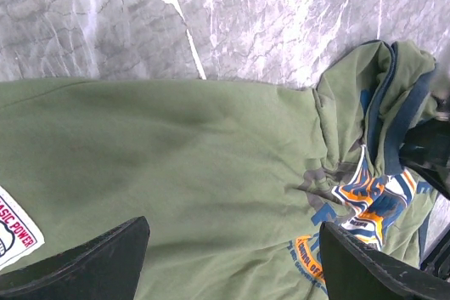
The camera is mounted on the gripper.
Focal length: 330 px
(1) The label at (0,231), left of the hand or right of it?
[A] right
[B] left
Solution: B
